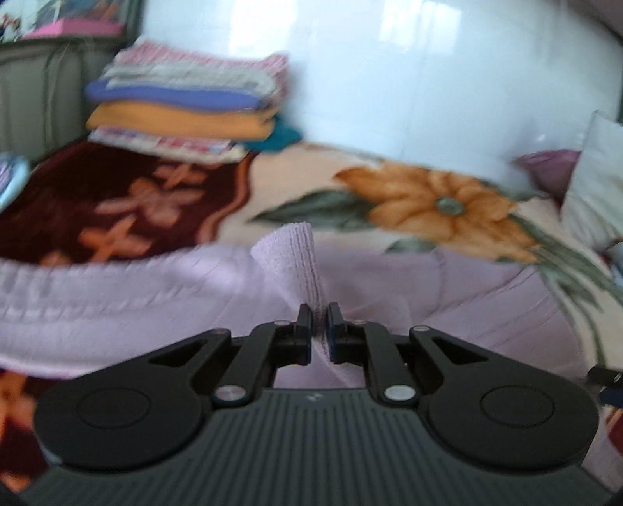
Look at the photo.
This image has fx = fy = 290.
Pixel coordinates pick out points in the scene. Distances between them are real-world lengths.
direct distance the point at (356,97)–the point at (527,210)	57 cm
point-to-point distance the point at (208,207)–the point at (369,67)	59 cm
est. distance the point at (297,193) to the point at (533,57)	93 cm
